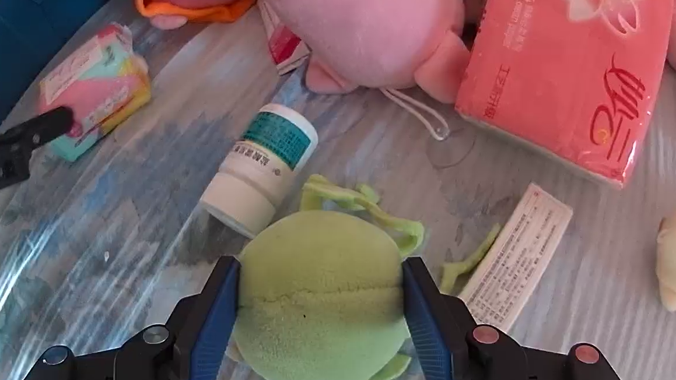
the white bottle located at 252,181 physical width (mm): 32
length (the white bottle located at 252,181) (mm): 62
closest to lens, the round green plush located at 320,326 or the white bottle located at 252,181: round green plush
